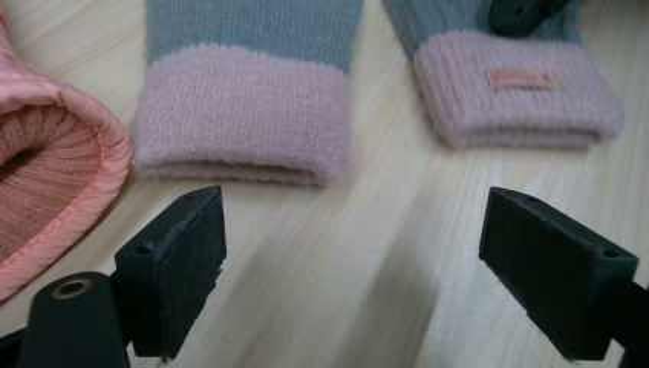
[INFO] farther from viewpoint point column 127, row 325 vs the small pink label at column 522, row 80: The small pink label at column 522, row 80.
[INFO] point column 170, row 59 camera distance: 0.135 m.
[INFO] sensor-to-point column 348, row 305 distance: 0.115 m.
